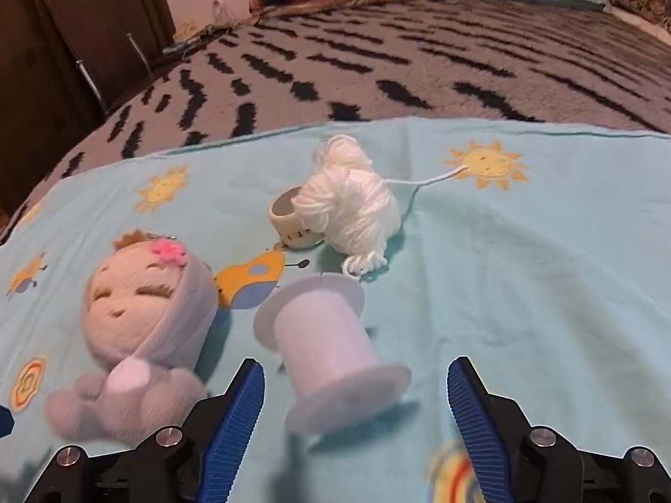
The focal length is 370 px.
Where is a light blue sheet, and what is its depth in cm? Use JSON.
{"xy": [561, 300], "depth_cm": 15.4}
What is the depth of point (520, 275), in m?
0.17
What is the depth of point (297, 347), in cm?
12.5
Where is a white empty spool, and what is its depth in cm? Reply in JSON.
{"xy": [324, 345], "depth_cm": 12.0}
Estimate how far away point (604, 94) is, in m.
0.32
